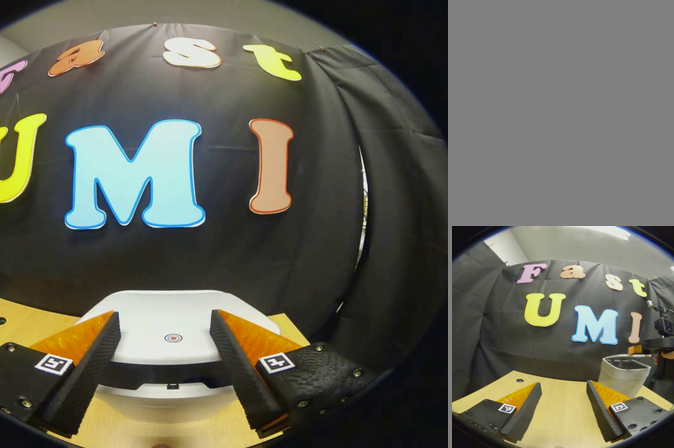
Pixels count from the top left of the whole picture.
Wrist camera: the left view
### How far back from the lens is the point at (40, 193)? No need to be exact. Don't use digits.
Three hundred twenty-eight millimetres

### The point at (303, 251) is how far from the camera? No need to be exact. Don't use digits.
Six hundred twenty-two millimetres

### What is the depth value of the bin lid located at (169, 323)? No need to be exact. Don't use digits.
One hundred sixty-nine millimetres

